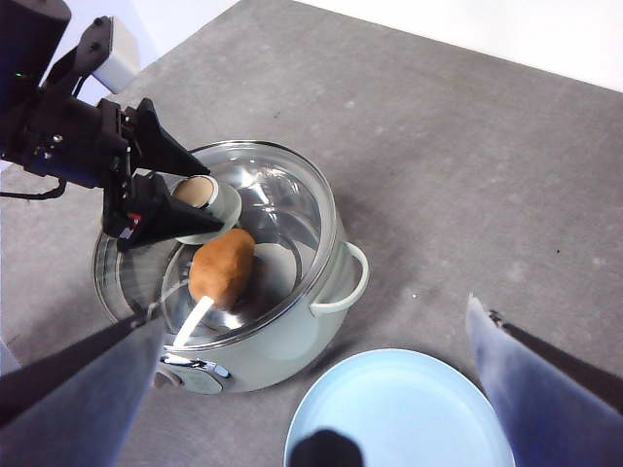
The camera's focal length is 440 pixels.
[request] Looking at the gripper, is the orange-brown potato off to its left or its right?
[a] right
[b] left
[reply] b
[request] how far till the fingertips are even with the lid
[a] 0.35 metres
[b] 0.64 metres
[reply] a
[request] Does the end effector need a leftward or rightward shift to align with the lid?
[a] right
[b] left
[reply] b
[request] What's the along-axis gap between the gripper tips and the orange-brown potato?
[a] 0.28 metres
[b] 0.18 metres
[reply] a
